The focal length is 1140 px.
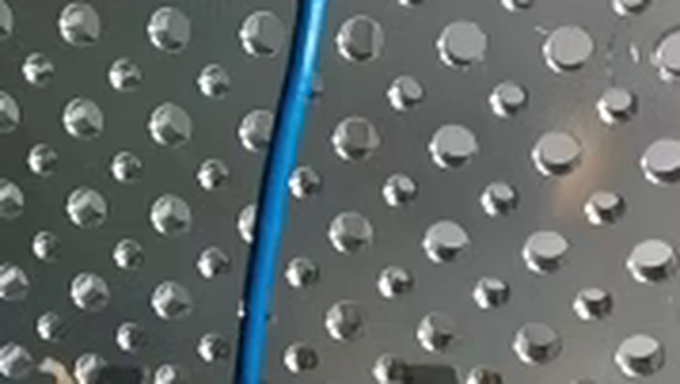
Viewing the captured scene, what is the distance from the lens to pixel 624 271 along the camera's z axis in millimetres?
231

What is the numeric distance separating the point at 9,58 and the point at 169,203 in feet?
0.152

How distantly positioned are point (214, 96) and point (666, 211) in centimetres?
9.3

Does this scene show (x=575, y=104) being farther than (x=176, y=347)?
No

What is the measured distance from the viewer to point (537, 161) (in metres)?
0.229

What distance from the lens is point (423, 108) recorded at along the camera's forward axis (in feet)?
0.757

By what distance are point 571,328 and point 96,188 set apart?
0.106 meters

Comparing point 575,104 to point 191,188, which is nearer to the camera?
point 575,104

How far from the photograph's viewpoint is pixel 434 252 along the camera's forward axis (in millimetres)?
238

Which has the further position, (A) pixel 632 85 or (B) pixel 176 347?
(B) pixel 176 347

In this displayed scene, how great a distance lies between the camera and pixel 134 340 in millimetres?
260

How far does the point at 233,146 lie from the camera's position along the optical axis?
0.241 m

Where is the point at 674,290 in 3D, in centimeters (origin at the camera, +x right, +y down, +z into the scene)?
(6.5, 2.0, 23.0)

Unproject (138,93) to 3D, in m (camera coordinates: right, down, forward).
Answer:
(-0.043, -0.021, 0.242)

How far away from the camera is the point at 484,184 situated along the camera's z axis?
0.762ft

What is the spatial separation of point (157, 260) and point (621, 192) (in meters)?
0.099

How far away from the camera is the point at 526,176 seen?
0.230 metres
